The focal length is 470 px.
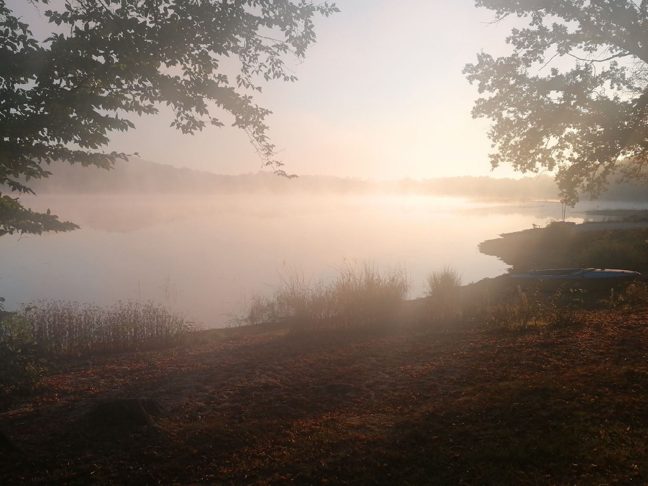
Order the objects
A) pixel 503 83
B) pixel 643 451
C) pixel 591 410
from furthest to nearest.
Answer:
pixel 503 83, pixel 591 410, pixel 643 451

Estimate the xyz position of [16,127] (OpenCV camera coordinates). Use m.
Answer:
(-3.31, -1.24, 5.09)

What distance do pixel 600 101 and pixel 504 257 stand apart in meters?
23.9

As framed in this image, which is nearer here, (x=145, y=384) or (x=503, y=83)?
(x=145, y=384)

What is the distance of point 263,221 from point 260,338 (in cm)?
5966

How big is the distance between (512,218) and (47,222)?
263ft

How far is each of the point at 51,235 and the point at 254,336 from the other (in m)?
44.7

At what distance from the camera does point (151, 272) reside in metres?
27.6

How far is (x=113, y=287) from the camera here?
76.7 feet

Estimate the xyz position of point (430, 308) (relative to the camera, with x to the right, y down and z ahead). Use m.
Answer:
(2.86, 1.75, 12.73)

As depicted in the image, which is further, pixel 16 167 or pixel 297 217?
pixel 297 217

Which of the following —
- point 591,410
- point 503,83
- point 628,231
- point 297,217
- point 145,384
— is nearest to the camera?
point 591,410

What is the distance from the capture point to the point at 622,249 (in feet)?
65.3

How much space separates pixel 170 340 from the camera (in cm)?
1112

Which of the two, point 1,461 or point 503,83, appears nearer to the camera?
point 1,461

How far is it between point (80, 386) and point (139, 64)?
4.69 m

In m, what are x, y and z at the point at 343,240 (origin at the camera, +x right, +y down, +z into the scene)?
(1.86, -0.21, 45.84)

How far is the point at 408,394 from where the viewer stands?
238 inches

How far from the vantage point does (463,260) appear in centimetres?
3371

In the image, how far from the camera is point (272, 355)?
888cm

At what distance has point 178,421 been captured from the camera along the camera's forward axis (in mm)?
5332

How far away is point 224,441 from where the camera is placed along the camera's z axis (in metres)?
4.77

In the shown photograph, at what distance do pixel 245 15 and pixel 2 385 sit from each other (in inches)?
235
